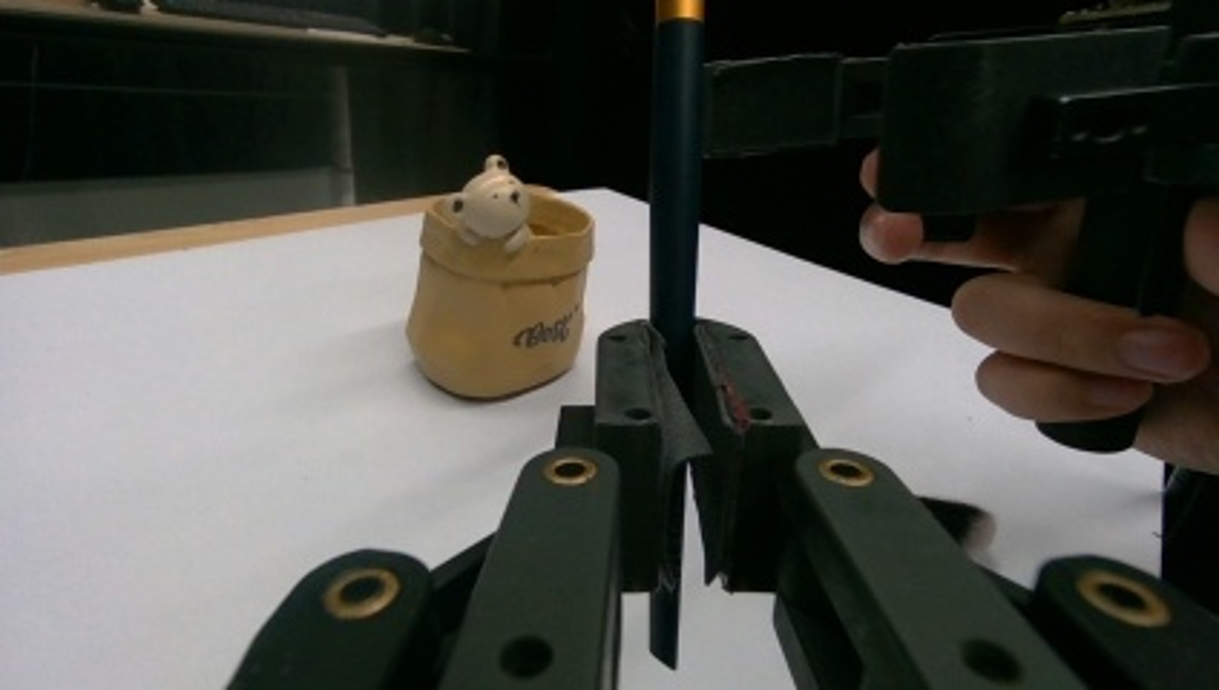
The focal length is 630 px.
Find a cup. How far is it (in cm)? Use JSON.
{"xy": [498, 294], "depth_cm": 26.0}
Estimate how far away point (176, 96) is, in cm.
139.5
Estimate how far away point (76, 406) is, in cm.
24.3
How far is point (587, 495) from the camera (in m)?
0.067
